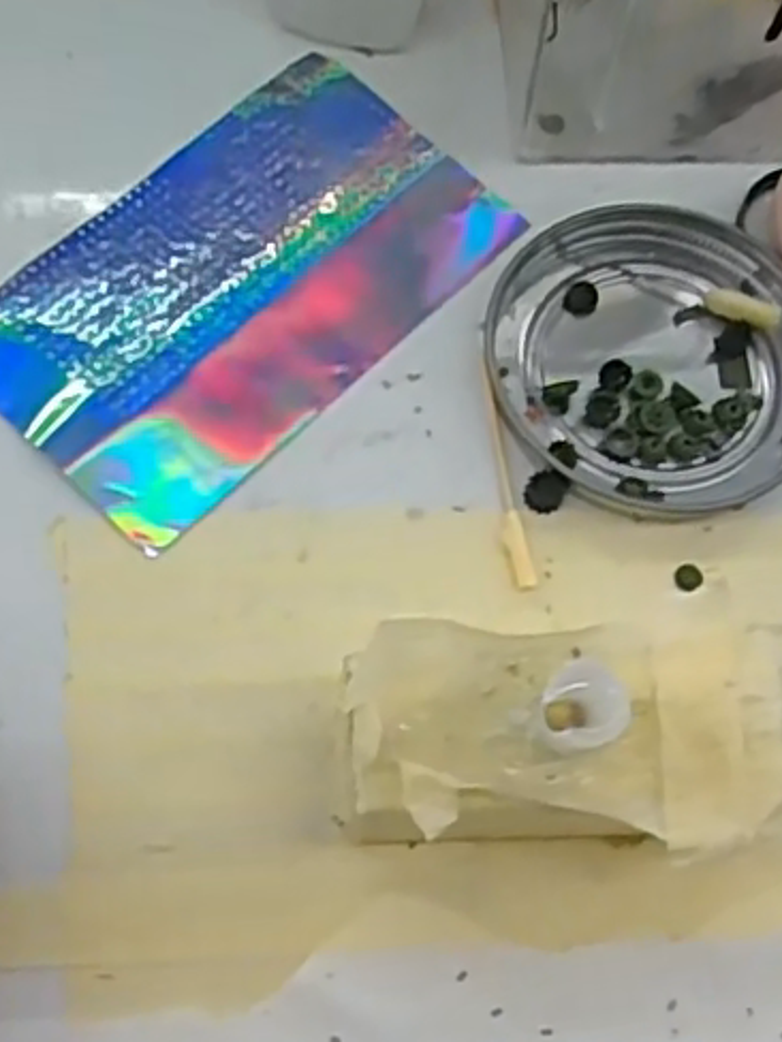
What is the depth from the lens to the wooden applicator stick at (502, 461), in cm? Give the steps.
Edges: (482, 359), (535, 588)
Real span across the line of sight ≈ 5.2 cm
Span in pixels = sqrt((535 - 482)^2 + (588 - 359)^2) = 235 px
Focal length ≈ 1200 px
Distance from the camera = focal length * real span / span in pixels = 1200 * 5.2 / 235 = 26.6 cm
